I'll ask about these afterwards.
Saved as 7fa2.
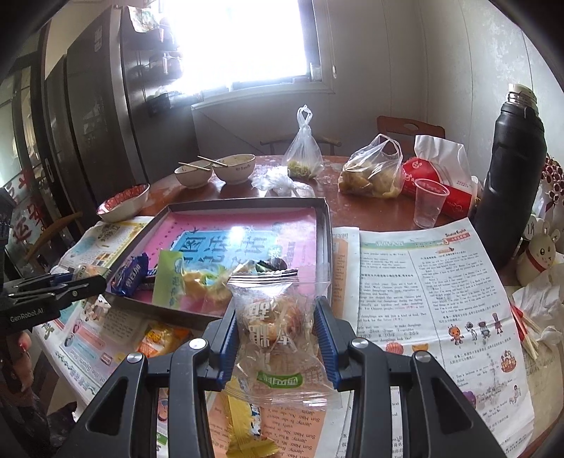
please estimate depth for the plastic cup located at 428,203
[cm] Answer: about 29.5 cm
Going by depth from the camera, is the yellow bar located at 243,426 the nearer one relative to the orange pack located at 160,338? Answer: yep
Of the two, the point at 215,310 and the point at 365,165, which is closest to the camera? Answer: the point at 215,310
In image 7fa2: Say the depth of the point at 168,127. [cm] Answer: about 95.5 cm
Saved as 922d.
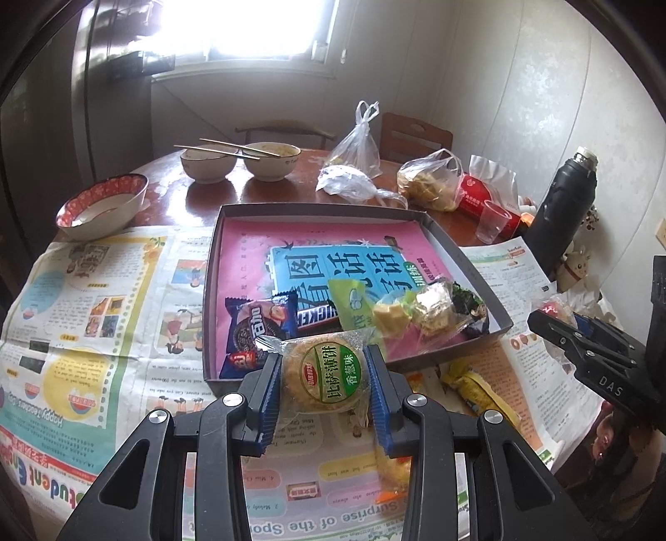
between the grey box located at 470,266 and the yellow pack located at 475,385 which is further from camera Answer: the grey box
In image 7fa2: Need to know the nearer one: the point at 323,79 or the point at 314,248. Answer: the point at 314,248
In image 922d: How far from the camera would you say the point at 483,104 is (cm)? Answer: about 82.8 cm
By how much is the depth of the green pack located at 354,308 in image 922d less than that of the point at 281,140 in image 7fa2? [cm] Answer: 99.9 cm
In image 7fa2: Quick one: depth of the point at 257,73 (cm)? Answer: about 104.5 cm
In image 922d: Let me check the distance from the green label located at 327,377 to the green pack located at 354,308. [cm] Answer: about 12.3 cm
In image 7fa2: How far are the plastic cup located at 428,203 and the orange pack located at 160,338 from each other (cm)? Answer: about 41.7 cm
